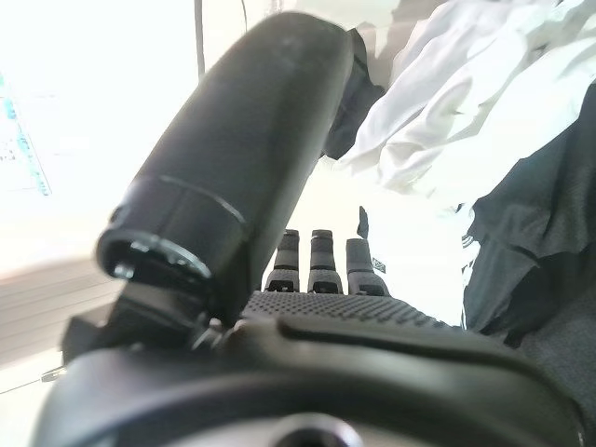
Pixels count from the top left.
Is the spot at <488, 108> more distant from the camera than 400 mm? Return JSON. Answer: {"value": false}
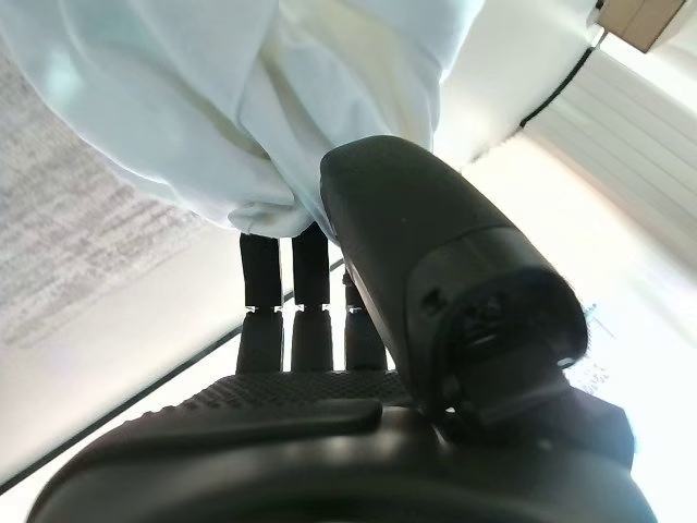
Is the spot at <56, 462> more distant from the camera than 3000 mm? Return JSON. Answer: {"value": false}
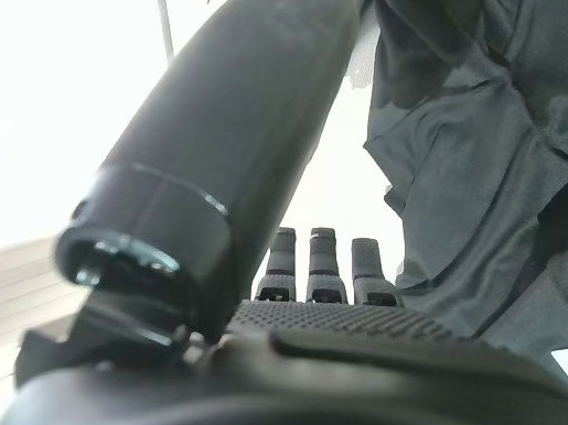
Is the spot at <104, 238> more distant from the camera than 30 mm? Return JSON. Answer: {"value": true}
